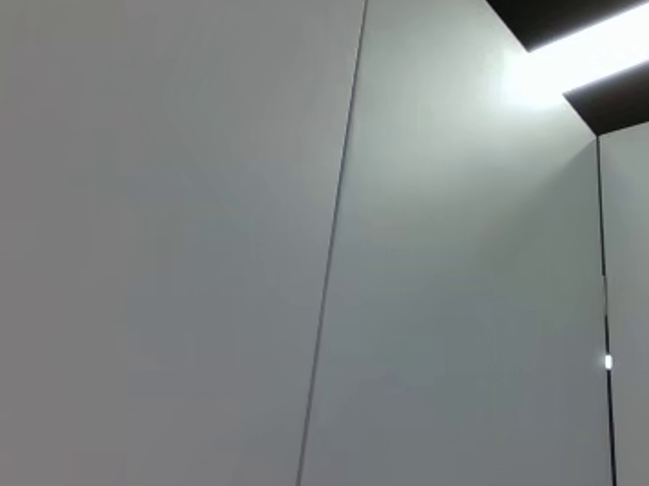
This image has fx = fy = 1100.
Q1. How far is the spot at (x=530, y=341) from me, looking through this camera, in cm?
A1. 92.3 cm

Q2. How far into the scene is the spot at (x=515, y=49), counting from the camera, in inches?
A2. 41.4 in

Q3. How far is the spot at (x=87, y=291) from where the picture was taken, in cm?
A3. 53.1 cm

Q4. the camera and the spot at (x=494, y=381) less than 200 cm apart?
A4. yes

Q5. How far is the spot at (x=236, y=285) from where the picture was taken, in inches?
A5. 24.4 in

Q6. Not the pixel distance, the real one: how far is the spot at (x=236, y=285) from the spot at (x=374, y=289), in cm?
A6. 14.5 cm

